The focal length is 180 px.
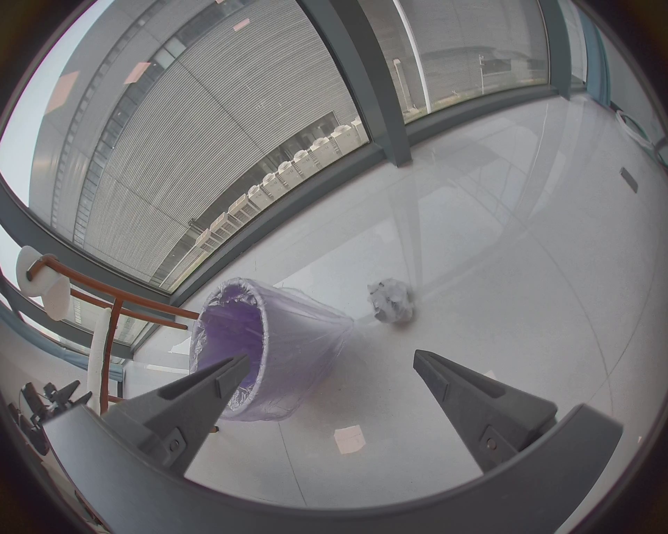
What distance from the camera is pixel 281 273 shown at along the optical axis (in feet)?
1.919

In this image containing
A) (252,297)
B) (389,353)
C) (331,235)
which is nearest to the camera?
(252,297)

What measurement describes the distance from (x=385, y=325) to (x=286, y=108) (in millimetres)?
691

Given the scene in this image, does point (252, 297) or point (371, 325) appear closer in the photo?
point (252, 297)

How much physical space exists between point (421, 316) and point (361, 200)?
0.389 m

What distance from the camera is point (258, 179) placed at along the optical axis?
63.0 centimetres

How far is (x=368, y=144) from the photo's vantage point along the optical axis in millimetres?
580

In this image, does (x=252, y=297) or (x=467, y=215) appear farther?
(x=467, y=215)

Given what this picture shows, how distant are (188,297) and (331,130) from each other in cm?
108.8

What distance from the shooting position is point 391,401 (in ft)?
1.011

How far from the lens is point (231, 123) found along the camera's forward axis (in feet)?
1.435

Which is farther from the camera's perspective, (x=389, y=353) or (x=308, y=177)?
(x=308, y=177)

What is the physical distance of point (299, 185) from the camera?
666mm

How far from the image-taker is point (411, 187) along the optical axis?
0.486 meters

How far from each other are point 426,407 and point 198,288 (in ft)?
3.500

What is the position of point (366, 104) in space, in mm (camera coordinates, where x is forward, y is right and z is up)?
(416, 102, 489)

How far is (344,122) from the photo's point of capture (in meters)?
0.514

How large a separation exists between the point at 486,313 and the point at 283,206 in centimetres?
70.2

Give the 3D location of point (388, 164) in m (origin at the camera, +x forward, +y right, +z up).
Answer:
(0.563, 0.197, 0.365)

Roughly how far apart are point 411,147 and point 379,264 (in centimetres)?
47.3

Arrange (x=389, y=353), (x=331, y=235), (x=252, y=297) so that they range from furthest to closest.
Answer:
(x=331, y=235) > (x=389, y=353) > (x=252, y=297)

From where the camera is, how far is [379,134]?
0.491 metres

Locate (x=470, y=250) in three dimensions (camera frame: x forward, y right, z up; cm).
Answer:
(34.9, 31.7, 4.2)
